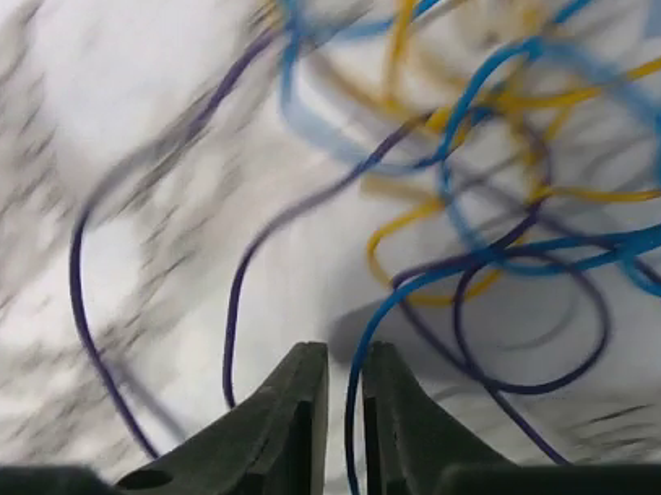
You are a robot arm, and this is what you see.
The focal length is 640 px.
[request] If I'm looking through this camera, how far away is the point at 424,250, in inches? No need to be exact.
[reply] about 5 in
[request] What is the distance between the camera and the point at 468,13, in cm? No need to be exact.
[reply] about 12 cm
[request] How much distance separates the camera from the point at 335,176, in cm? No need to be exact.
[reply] about 14 cm
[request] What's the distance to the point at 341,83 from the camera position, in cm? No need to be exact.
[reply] about 13 cm
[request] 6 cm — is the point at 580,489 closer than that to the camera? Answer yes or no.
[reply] yes
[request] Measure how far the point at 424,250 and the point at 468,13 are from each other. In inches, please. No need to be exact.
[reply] about 2 in
